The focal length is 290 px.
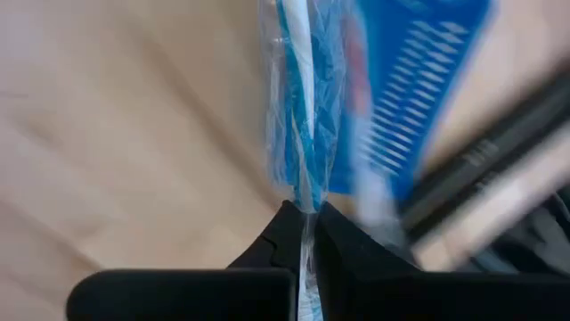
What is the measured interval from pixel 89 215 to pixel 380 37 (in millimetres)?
249

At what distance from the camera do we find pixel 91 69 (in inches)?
6.81

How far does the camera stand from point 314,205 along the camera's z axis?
0.101 metres

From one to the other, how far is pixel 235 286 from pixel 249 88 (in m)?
0.189

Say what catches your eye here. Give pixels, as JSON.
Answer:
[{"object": "clear wrapper", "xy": [303, 117]}]

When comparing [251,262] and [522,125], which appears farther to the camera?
[522,125]

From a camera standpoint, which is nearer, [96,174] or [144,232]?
[96,174]

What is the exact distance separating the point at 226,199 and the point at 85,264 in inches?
4.57

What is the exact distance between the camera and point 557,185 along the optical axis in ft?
1.330

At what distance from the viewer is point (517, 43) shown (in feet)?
0.932

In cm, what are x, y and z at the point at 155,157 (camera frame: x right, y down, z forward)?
(-9.1, -0.3, 20.6)

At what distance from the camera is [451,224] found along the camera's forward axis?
0.344 metres

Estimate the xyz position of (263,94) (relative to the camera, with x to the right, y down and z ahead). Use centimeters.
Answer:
(-1.5, -4.9, 21.6)

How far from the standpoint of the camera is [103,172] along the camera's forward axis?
7.79 inches

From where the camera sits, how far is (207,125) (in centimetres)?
21.0

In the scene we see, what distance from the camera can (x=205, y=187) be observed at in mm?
228

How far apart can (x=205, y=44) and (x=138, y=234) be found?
0.151 meters

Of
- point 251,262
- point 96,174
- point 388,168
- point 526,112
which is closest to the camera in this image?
point 251,262
